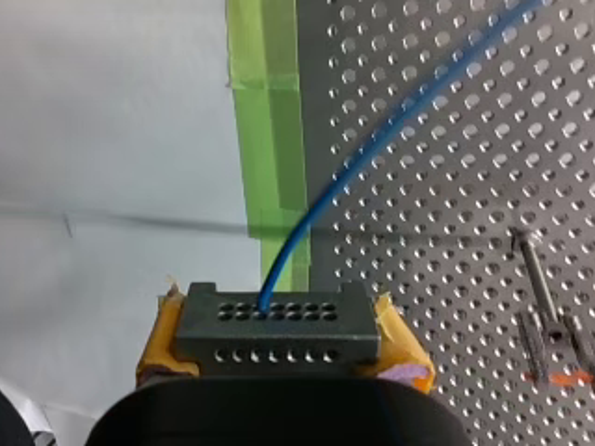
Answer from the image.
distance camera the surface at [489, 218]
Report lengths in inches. 15.8
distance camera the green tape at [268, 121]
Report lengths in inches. 16.3
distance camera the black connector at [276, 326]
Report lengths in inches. 4.5
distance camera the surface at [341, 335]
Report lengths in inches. 4.4
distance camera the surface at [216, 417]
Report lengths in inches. 3.0
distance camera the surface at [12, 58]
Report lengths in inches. 17.5
